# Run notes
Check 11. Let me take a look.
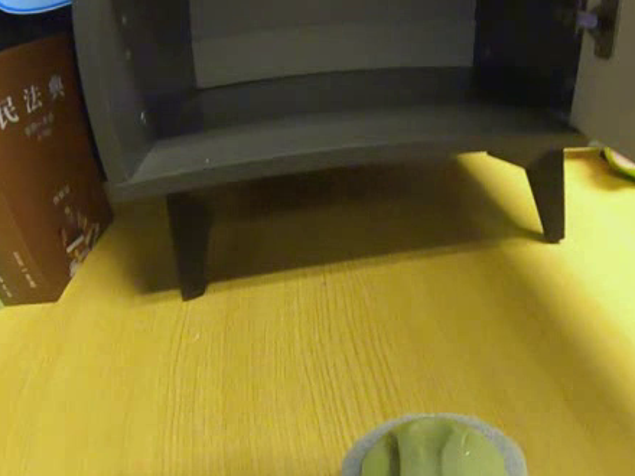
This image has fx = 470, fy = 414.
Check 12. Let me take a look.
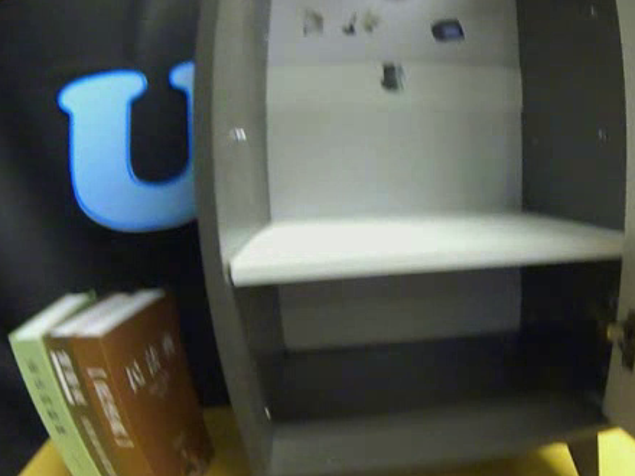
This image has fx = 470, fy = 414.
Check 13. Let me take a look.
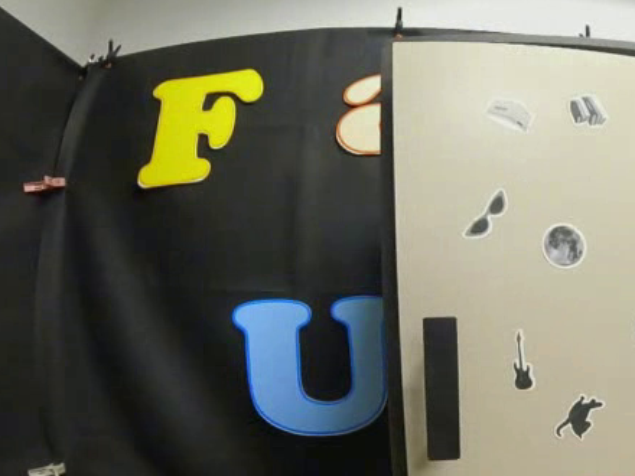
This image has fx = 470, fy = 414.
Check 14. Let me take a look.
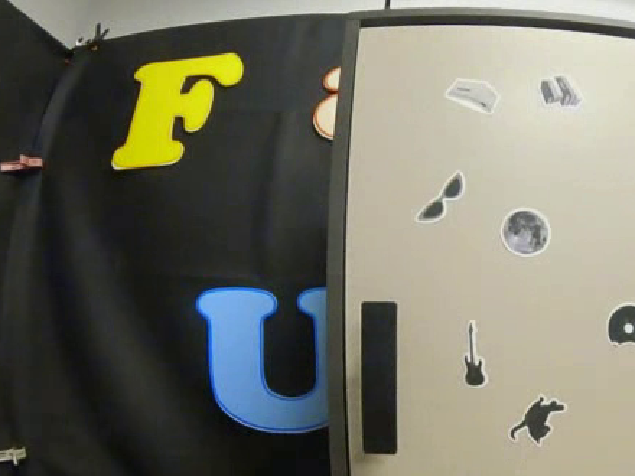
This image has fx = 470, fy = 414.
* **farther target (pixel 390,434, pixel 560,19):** Pixel 560,19.
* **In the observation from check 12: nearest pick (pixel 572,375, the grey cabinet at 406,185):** Pixel 572,375.
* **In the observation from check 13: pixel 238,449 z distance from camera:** 872 mm.
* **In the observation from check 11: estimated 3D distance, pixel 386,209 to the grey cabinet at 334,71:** 226 mm.
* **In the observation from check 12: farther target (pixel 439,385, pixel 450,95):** Pixel 450,95.
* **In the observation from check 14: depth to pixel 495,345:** 369 mm.
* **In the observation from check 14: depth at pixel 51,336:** 875 mm.
